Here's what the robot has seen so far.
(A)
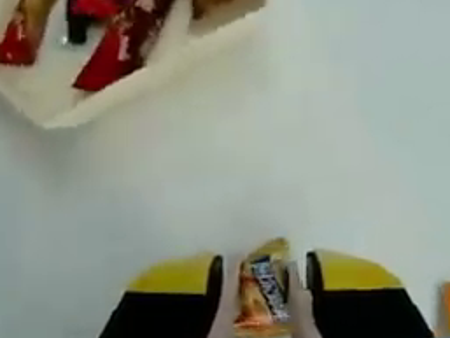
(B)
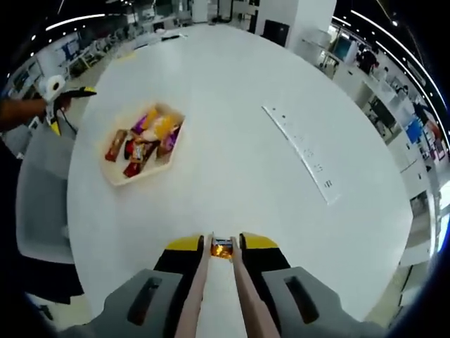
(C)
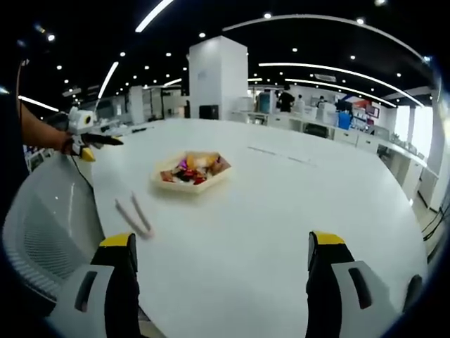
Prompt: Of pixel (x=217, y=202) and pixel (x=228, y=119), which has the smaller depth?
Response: pixel (x=217, y=202)

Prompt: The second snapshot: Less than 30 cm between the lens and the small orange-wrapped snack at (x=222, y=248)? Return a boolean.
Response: true

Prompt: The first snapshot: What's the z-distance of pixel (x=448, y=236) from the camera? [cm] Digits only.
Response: 14

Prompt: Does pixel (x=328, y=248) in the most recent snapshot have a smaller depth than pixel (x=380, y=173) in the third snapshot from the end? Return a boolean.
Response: true

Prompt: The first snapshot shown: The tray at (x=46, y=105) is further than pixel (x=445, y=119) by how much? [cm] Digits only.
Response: 3

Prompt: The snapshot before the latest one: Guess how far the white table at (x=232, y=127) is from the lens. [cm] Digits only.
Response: 32

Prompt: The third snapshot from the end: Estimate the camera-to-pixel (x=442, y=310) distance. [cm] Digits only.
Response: 13

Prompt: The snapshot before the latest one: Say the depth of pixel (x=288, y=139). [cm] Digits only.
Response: 32

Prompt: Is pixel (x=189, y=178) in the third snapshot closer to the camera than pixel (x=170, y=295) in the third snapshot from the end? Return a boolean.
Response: false

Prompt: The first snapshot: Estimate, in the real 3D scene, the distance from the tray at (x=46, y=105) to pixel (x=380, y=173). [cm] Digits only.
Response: 18

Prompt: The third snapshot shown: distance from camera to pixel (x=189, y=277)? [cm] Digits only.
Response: 15

